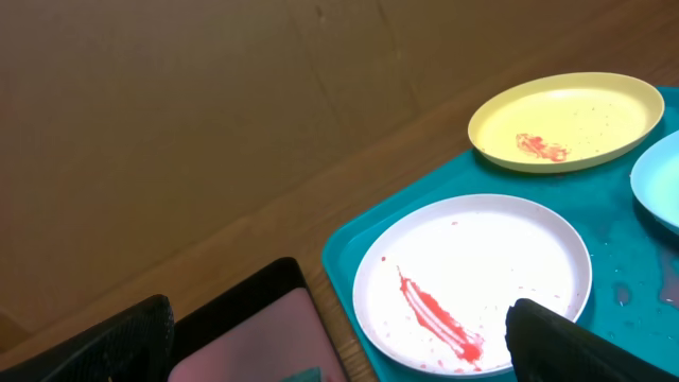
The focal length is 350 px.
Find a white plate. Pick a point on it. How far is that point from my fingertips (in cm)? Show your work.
Where the fingertips would meet: pixel (337, 314), depth ≈ 9.5 cm
White plate: pixel (484, 249), depth ≈ 31.2 cm
Ahead = object depth − fingertip depth = 31.2 − 9.5 = 21.7 cm
Right of the fingertips ≈ 13.1 cm
Down from the fingertips ≈ 1.9 cm
Straight-line distance = √(ahead² + right² + down²) = √(21.7² + 13.1² + 1.9²) = 25.4 cm
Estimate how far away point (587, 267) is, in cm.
24.1
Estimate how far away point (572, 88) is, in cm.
43.1
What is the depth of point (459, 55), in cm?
63.5
